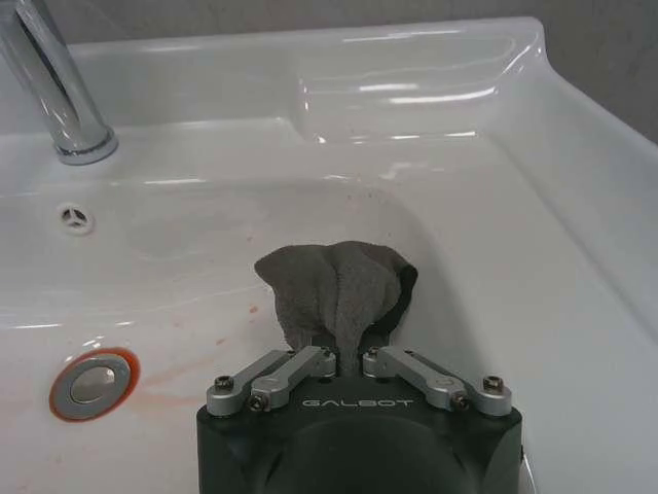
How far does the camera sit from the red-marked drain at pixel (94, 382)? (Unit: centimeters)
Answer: Approximately 32.5 centimetres
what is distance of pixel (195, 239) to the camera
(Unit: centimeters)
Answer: Approximately 33.2 centimetres
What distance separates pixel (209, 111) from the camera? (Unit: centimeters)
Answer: Approximately 36.4 centimetres
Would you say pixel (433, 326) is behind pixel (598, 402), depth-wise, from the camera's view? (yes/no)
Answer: Yes
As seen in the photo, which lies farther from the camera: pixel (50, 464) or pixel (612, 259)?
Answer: Pixel (50, 464)
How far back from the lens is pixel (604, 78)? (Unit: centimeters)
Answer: Approximately 40.5 centimetres
